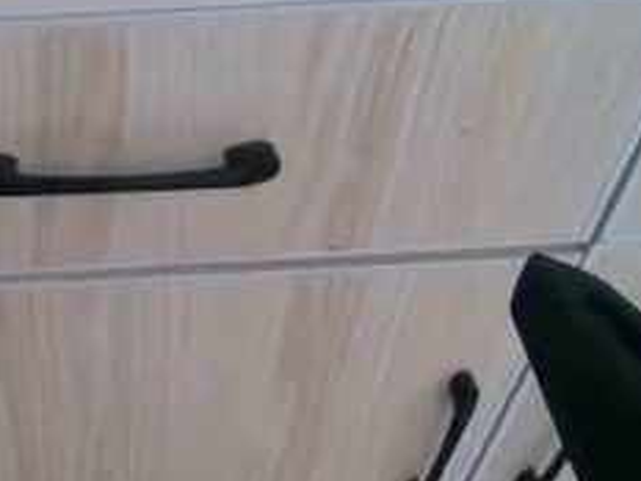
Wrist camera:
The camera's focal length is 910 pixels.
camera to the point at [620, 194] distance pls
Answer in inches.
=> 19.3 in.
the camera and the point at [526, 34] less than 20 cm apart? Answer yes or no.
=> No.
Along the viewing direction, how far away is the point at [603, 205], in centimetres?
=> 49.4 cm.
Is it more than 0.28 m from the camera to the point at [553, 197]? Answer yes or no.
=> Yes.
